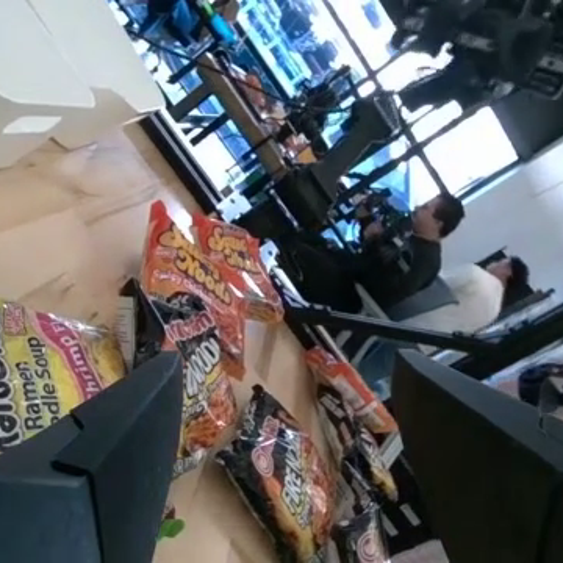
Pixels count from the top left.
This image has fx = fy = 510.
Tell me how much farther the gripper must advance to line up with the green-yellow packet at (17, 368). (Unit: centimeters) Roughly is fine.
12 cm
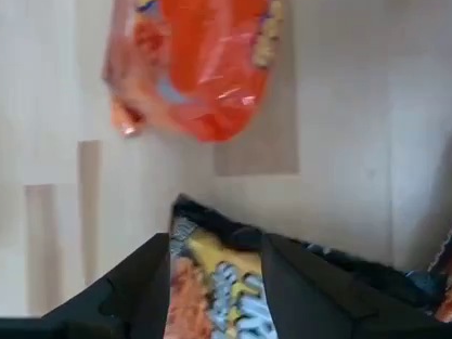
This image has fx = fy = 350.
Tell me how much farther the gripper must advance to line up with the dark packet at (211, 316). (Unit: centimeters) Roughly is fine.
4 cm
